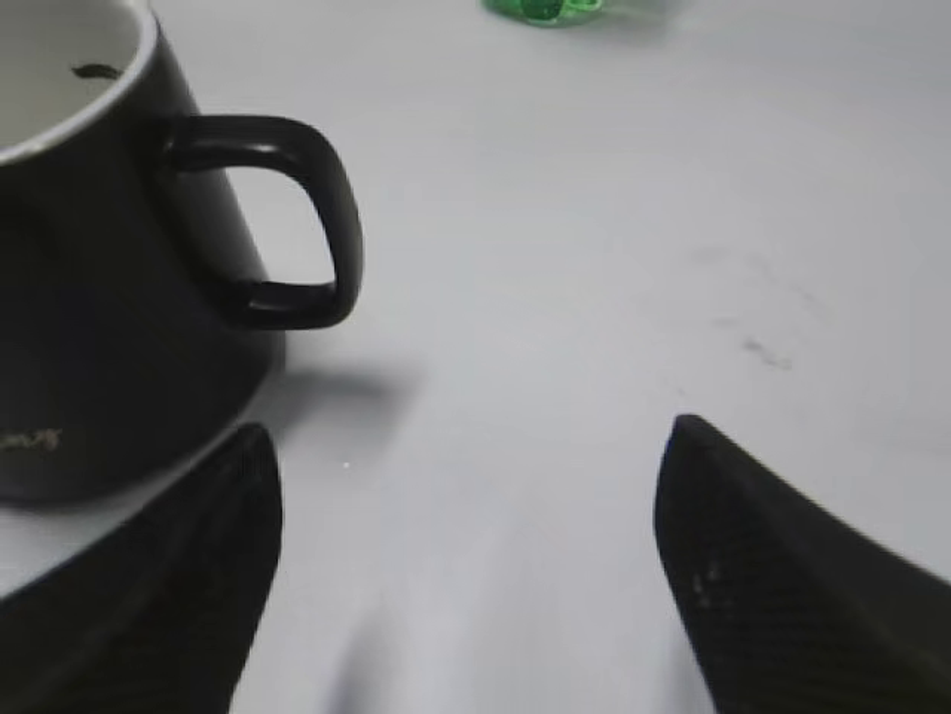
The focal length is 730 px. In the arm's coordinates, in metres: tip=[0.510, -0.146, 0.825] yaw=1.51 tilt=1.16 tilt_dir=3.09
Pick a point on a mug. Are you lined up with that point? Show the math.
Mug: pixel (143, 316)
Going straight down, the gripper lands at: (477, 607)
Offset right in the picture ≈ -0.063 m
Offset up in the picture ≈ 0.037 m
Picture right, in the arm's axes = (cos(yaw), sin(yaw)) = (cos(1.51), sin(1.51)) = (0.061, 0.998)
Picture up, in the arm's axes = (-sin(yaw), cos(yaw)) = (-0.998, 0.061)
Move = offset right * picture right + offset up * picture up = -0.063 * (0.061, 0.998) + 0.037 * (-0.998, 0.061) = (-0.041, -0.061) m
Goal = tip + move = (0.510, -0.146) + (-0.041, -0.061) = (0.469, -0.207) m
Distance to move = sqrt((-0.041)^2 + (-0.061)^2) = 0.073 m
Lined up (within 0.02 m)? 0.073 >= 0.02, so no
